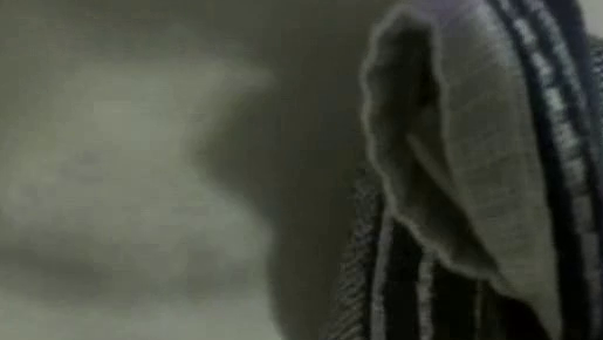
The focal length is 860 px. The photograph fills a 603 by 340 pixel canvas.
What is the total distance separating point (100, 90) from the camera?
0.291 metres

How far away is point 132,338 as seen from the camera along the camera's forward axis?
0.303m

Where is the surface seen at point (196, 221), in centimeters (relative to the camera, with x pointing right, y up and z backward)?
(-3.5, -1.8, -29.7)

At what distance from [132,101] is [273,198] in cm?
5.5

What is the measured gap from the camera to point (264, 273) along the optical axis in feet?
0.981

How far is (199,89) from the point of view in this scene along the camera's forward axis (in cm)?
29.1

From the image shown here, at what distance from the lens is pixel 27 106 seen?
29.2cm

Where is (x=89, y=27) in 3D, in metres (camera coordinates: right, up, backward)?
(-0.067, 0.045, -0.289)

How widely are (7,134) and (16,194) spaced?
0.065ft

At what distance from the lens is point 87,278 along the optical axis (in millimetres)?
300

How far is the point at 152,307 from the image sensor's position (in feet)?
0.987

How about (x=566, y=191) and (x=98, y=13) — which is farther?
(x=98, y=13)

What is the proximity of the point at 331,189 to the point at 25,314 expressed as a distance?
113 mm

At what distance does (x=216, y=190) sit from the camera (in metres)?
0.295

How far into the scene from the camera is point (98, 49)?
289 millimetres

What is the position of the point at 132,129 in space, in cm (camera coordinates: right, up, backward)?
(-5.5, 1.3, -29.3)

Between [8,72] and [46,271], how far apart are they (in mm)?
66

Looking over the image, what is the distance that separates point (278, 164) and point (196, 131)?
2.9cm

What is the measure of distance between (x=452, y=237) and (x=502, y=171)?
0.022 metres

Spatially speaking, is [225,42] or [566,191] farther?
[225,42]
